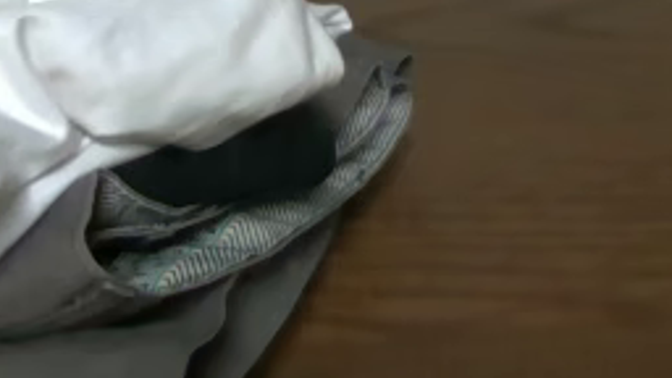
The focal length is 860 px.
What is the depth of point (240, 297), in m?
0.281
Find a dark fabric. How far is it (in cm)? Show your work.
Location: (276, 161)
Edges: (148, 196), (333, 136)
Span in pixels = √((333 − 148)² + (196 − 136)²) = 194 px
Physical span ≈ 6.8 cm
Distance from the camera = focal length × physical span / span in pixels = 860 × 6.8 / 194 = 30.1 cm
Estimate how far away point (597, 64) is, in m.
0.493
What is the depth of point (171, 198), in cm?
27.0
